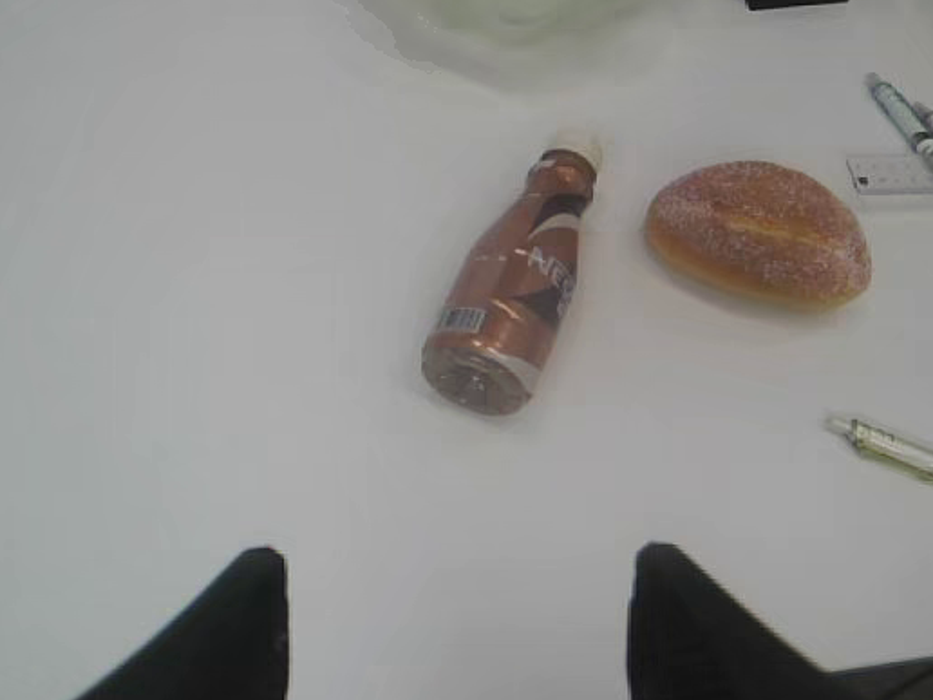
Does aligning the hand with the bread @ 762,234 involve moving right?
Yes.
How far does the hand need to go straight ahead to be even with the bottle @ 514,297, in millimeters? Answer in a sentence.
The axial distance from the jaws to the bottle @ 514,297 is 302 millimeters.
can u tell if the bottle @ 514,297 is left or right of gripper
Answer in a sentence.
To center on the bottle @ 514,297, the arm must translate right.
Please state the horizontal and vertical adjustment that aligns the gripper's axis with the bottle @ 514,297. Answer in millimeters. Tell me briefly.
Move the gripper 29 millimeters right and 43 millimeters down.
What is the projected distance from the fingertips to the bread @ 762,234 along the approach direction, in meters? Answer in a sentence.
The approach-axis offset between the TCP and the bread @ 762,234 is 0.337 meters.
